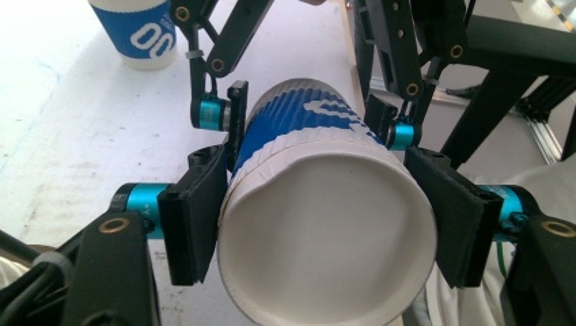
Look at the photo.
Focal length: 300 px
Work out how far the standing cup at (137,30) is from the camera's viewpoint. The distance between the lens and the standing cup at (137,30) is 26.8 cm.
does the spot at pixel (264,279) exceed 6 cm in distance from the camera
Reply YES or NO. YES.
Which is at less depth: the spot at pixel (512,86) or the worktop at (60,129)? Of the spot at pixel (512,86) and the worktop at (60,129), nearest the camera position is the worktop at (60,129).
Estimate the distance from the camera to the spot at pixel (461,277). The spot at pixel (461,277) sits 7.5 cm from the camera.
